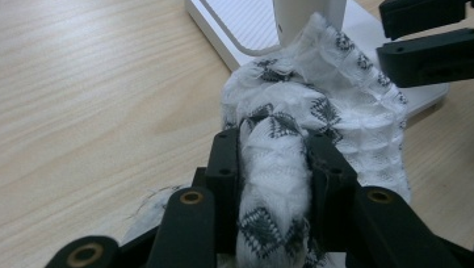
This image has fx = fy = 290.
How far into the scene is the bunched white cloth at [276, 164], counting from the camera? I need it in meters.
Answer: about 0.077 m
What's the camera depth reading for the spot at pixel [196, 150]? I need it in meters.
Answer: about 0.157 m
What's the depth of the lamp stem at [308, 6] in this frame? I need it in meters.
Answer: about 0.087 m
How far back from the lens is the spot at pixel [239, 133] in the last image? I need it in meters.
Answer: about 0.095 m
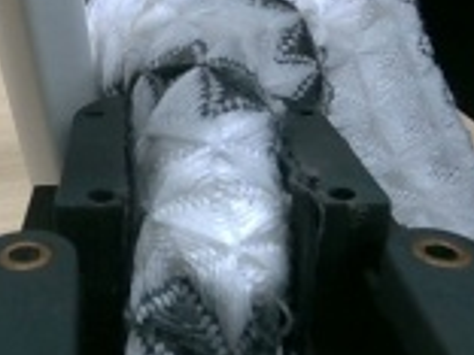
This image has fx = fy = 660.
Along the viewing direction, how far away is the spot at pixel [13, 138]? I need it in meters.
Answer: about 0.416 m
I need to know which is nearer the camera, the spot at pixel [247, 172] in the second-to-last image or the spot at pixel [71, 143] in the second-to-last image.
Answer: the spot at pixel [247, 172] in the second-to-last image
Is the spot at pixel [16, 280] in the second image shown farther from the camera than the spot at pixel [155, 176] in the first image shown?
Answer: no
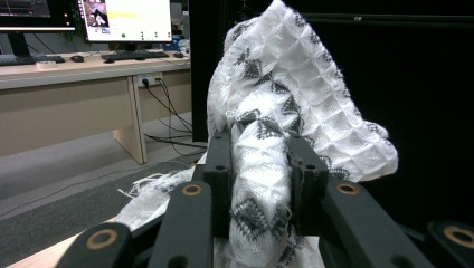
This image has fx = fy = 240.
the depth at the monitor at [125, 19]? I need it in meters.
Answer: about 1.670 m
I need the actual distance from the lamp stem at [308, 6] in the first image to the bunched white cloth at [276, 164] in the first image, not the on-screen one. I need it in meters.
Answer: about 0.050 m
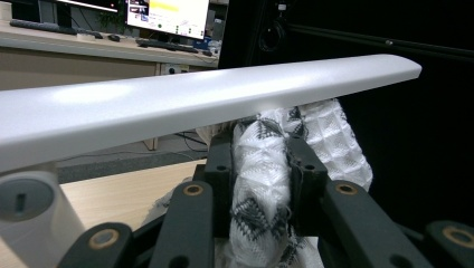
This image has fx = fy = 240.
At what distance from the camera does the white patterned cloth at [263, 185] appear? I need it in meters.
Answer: about 0.077 m
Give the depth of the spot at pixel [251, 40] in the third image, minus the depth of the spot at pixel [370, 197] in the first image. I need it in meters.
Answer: 0.050 m
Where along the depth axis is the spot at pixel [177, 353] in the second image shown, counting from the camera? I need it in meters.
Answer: about 0.075 m
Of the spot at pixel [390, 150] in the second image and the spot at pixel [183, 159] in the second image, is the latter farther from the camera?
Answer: no
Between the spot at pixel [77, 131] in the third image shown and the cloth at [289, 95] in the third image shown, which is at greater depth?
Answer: the spot at pixel [77, 131] in the third image shown
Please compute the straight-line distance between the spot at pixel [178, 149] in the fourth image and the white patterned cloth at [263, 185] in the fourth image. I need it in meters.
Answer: about 1.944 m
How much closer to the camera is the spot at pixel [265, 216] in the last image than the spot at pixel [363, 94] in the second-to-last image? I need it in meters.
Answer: 0.931 m
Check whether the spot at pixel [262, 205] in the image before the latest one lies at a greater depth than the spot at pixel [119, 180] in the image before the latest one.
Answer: no
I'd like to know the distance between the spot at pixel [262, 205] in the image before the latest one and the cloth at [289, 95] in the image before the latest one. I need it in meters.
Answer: about 0.064 m
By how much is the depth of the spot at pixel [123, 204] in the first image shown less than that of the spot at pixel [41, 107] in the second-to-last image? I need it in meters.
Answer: 1.126 m
